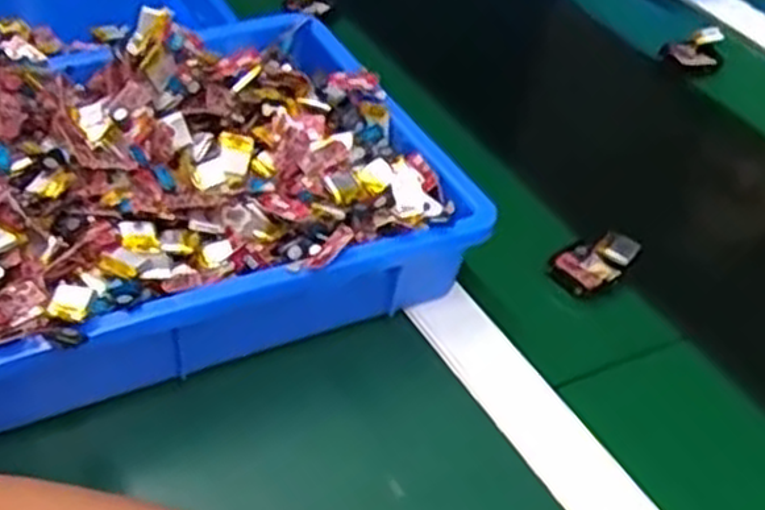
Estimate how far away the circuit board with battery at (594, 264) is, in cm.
57.5
